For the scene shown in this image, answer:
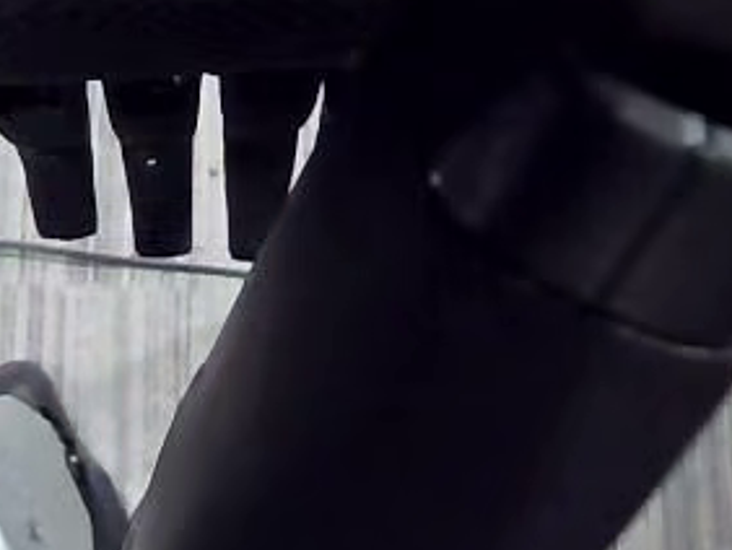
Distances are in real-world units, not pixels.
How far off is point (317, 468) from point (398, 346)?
16 millimetres

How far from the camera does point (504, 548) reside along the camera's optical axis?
70 mm

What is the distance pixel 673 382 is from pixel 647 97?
21 mm

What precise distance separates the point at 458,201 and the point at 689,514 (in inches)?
29.22

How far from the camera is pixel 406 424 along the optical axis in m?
0.066

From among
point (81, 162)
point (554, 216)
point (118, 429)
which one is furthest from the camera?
point (118, 429)

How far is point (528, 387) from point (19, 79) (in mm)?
59

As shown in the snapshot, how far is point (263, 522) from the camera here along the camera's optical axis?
0.247 ft

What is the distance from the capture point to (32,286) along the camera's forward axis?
1.818 feet

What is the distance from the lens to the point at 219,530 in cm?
7.8

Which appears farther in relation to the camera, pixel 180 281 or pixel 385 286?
pixel 180 281

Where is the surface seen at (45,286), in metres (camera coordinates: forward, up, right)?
(0.557, -0.009, -0.239)

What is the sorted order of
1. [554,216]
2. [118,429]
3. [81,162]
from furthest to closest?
[118,429] → [81,162] → [554,216]

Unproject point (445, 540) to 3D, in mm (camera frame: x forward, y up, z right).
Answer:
(71, -23, 7)

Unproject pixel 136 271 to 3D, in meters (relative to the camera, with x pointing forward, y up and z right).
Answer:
(0.582, 0.002, -0.175)

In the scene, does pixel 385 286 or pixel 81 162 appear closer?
pixel 385 286

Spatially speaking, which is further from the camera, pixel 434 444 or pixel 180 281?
pixel 180 281

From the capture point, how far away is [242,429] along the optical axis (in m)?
0.075

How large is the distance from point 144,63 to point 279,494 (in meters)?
0.043

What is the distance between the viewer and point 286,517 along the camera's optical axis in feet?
0.243

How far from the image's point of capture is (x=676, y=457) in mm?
70

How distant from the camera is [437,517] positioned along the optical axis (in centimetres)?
7.0

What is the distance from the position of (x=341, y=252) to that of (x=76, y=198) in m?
0.099
